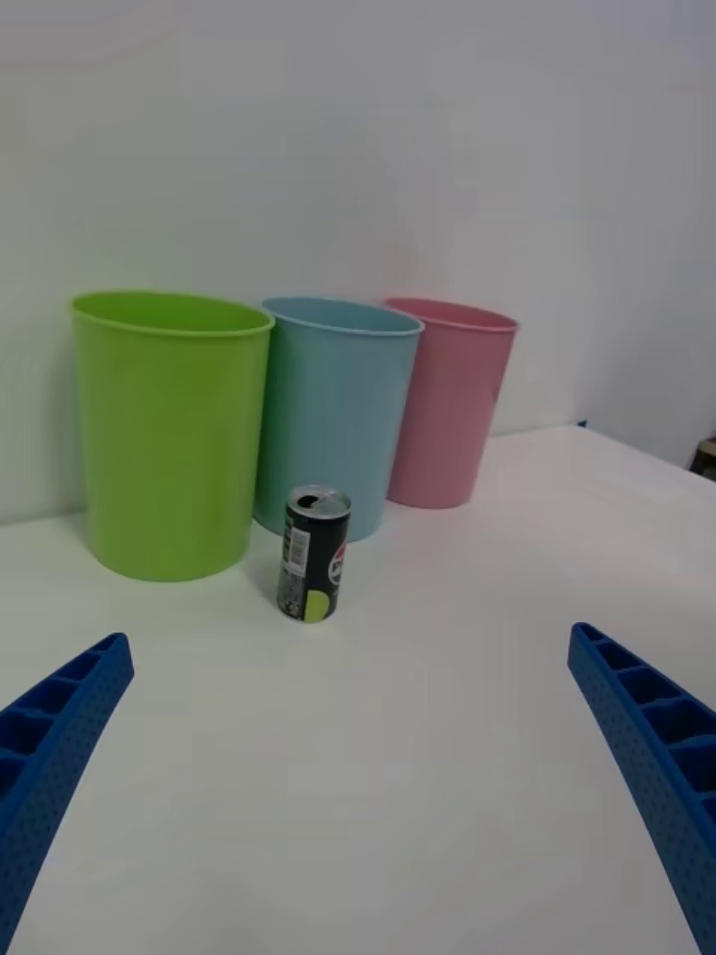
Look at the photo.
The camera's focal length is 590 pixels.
**Question:** Looking at the can located at (316, 555), how wide is it (cm)? No need to be exact.
**Answer:** 5 centimetres

